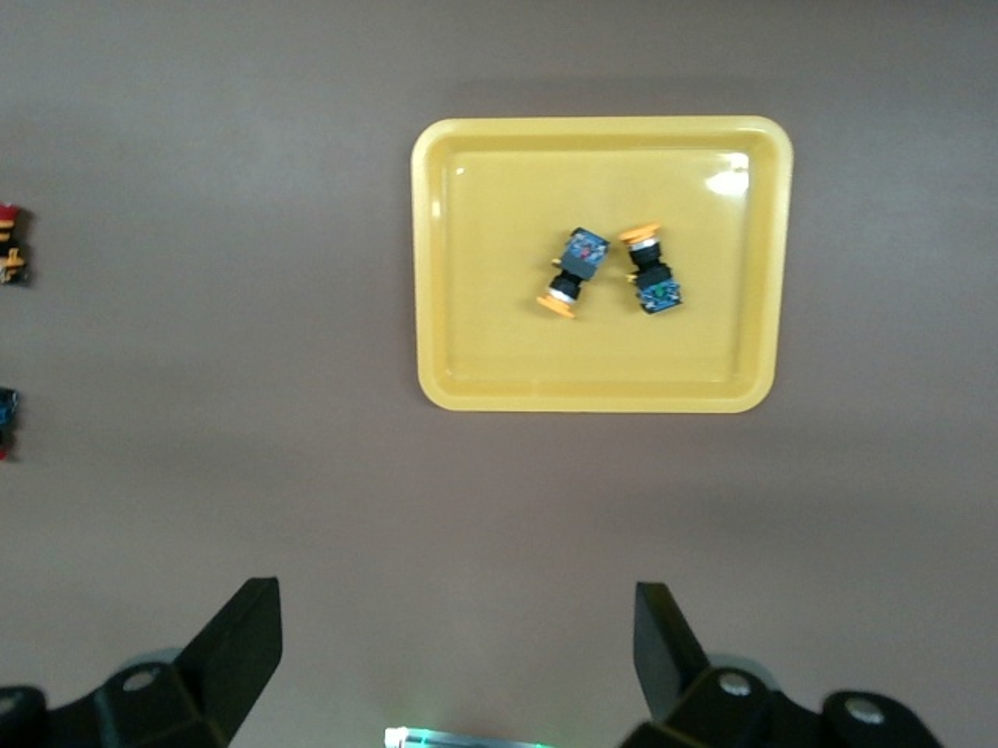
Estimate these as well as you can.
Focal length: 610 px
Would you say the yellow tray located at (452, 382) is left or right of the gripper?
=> Left, no doubt.
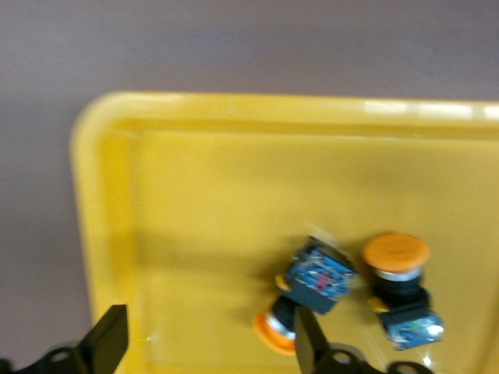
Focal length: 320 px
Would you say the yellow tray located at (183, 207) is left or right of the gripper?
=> Left, no doubt.
